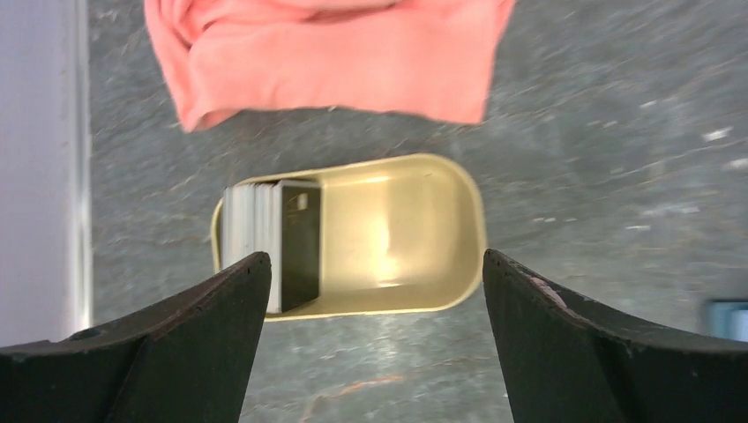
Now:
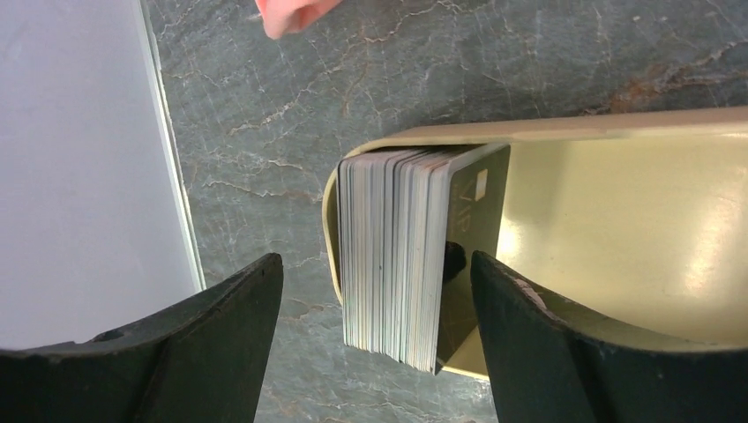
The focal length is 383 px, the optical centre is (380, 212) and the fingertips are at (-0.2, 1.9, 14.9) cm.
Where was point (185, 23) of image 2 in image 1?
[118, 128]
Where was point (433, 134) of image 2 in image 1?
[277, 175]
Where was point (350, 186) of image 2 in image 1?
[231, 200]
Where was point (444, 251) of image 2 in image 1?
[281, 229]
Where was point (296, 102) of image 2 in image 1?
[196, 175]
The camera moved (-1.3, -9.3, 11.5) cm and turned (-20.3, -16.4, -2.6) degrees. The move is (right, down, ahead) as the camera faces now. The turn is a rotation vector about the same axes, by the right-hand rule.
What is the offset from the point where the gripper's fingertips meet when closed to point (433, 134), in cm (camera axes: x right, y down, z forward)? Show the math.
In image 1: (277, 175)
Lens distortion: small
Corrected for the turn = (277, 175) rotated by (20.3, 16.4, 2.6) degrees = (391, 27)
Disparity in y = 27 − 134 = -107 px
Pixels from centre = 27 − 212 = -185 px
Depth = (focal length × move down − pixels from centre × move ahead) / disparity = (383 × (-9.3) − (-185) × 11.5) / (-107) = (-3561.9 − (-2127.5)) / (-107) = -1434.4 / (-107) = 13.4 cm
Right of the camera = (x − centre x) × depth / focal length = (433 − 380) × 13.4 / 383 = 1.9 cm
Down from the camera = (y − centre y) × depth / focal length = (134 − 212) × 13.4 / 383 = -2.7 cm
From the fingertips = (right, down, depth) − fingertips = (1.9, -2.7, 13.4) − (-0.2, 1.9, 14.9) = (2.1, -4.6, -1.5) cm
Between the fingers? no
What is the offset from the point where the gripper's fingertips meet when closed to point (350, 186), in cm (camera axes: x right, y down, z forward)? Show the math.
In image 1: (231, 200)
Lens distortion: small
Corrected for the turn = (231, 200) rotated by (20.3, 16.4, 2.6) degrees = (346, 57)
Disparity in y = 57 − 186 = -129 px
Pixels from centre = 57 − 212 = -155 px
Depth = (focal length × move down − pixels from centre × move ahead) / disparity = (383 × (-9.3) − (-155) × 11.5) / (-129) = (-3561.9 − (-1782.5)) / (-129) = -1779.4 / (-129) = 13.8 cm
Right of the camera = (x − centre x) × depth / focal length = (350 − 380) × 13.8 / 383 = -1.1 cm
Down from the camera = (y − centre y) × depth / focal length = (186 − 212) × 13.8 / 383 = -0.9 cm
From the fingertips = (right, down, depth) − fingertips = (-1.1, -0.9, 13.8) − (-0.2, 1.9, 14.9) = (-0.9, -2.8, -1.1) cm
Between the fingers? no
